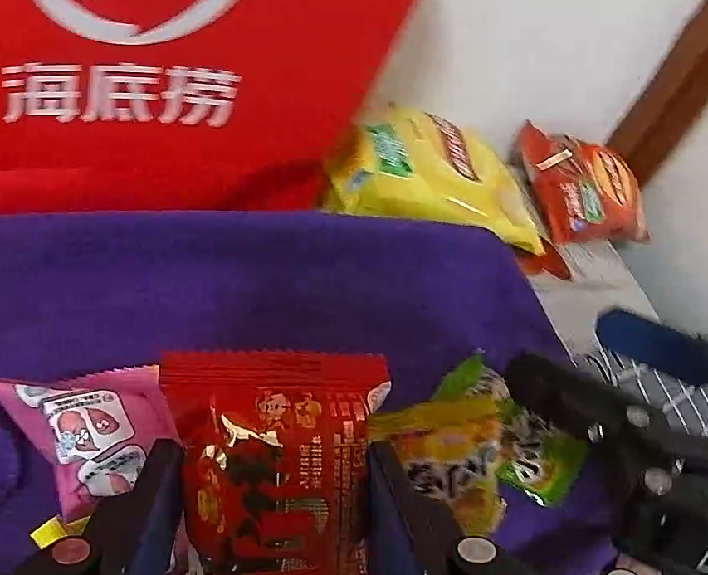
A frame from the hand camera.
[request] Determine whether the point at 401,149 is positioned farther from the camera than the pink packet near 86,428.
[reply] yes
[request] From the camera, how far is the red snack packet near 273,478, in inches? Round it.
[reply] 4
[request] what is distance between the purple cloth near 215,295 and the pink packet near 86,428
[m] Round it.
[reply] 0.11
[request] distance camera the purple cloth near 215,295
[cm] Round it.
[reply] 23
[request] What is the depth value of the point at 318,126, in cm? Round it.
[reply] 23
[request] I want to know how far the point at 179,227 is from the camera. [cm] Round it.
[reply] 22
